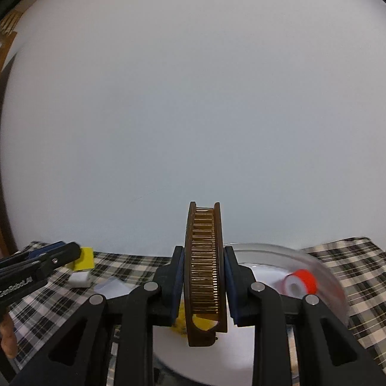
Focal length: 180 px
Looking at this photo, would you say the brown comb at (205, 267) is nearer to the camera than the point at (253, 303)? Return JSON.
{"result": false}

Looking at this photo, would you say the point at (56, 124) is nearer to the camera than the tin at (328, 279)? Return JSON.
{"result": false}

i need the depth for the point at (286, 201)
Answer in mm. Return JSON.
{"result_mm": 358}

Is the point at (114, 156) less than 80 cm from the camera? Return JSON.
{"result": true}

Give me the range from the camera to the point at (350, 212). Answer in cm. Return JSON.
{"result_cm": 33.2}

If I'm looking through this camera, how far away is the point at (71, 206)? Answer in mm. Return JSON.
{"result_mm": 466}

